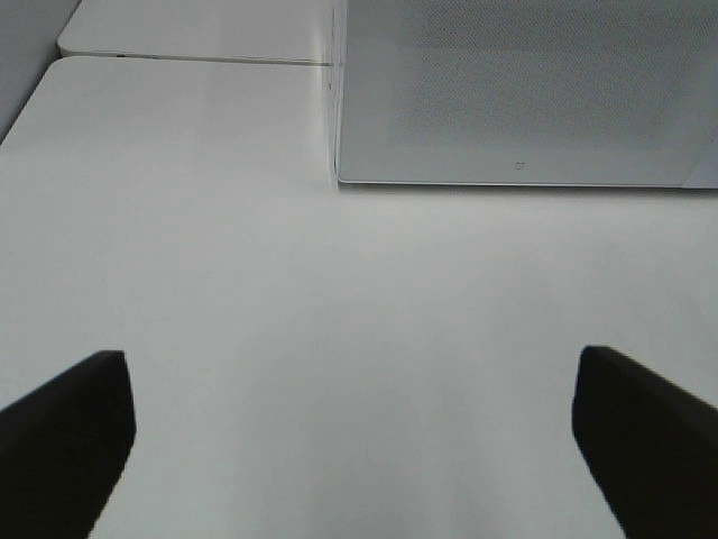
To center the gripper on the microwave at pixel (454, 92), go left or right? right
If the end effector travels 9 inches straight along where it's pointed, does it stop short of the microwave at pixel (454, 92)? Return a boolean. true
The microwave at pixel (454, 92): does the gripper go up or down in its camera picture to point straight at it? up
